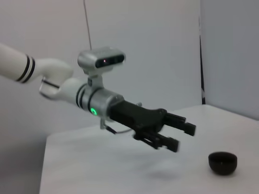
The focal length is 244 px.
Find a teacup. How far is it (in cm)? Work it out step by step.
Pixel: (222, 163)
Opposite edges: (223, 151), (223, 175)
Size in pixels = 175 - 151 = 24 px
Real size: about 4.5 cm
Depth = focal length * real size / size in pixels = 244 * 4.5 / 24 = 45.8 cm
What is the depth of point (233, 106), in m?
0.83
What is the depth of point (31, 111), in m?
0.77
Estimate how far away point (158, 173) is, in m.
0.49
